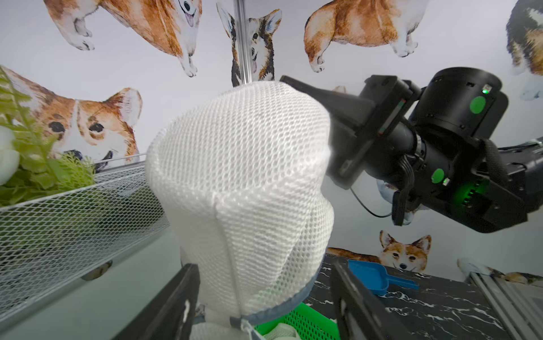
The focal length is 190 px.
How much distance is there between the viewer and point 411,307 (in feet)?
1.649

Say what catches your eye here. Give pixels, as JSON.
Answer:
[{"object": "grey-trimmed hem", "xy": [282, 309]}]

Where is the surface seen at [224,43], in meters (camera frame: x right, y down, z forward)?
(-0.150, -0.421, 0.694)

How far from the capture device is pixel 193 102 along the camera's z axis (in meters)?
0.569

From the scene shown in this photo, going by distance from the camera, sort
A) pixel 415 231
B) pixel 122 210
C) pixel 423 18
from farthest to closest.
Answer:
pixel 415 231 > pixel 423 18 > pixel 122 210

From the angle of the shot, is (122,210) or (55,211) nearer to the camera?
(55,211)

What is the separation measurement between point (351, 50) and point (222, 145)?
689mm

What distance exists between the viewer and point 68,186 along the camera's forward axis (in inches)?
8.69

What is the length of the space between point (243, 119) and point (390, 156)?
174mm

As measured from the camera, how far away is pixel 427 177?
0.707 feet

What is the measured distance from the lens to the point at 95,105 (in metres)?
0.358

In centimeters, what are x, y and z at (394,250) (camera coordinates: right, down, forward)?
(47.1, 28.8, 68.8)

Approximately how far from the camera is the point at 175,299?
77mm

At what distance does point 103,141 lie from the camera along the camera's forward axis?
0.371m

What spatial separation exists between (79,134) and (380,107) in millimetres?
465

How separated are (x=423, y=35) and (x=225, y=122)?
69.9 centimetres

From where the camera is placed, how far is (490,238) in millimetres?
561

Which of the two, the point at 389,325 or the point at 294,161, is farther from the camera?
the point at 294,161
